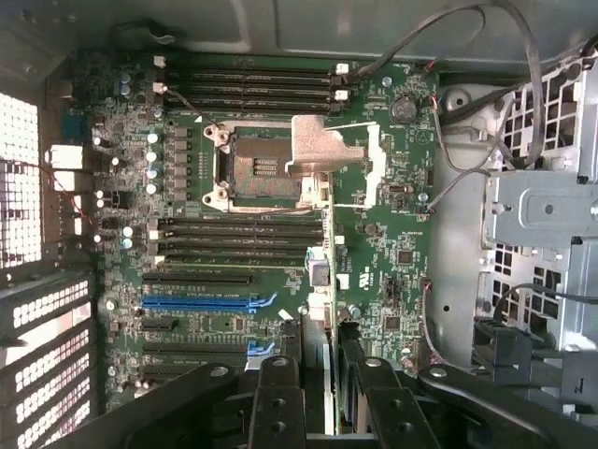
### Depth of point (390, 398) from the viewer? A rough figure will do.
9 centimeters.

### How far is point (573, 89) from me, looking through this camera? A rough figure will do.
24 centimeters.

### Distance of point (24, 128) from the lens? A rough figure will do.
25 centimeters.

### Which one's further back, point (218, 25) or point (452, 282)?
Point (452, 282).

